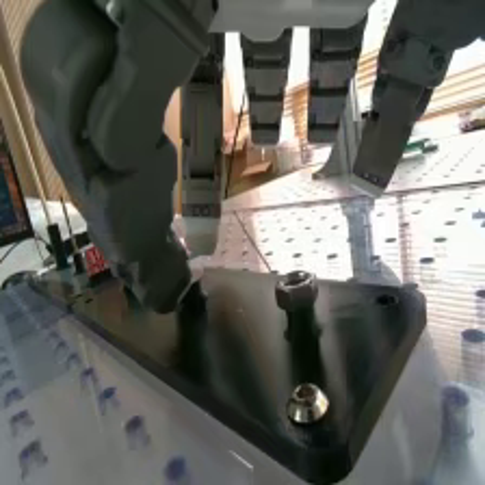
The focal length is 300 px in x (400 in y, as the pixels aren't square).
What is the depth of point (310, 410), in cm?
6.6
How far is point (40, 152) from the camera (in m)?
2.148
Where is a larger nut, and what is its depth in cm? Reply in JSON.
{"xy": [299, 291], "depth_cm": 9.0}
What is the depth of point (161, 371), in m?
0.104
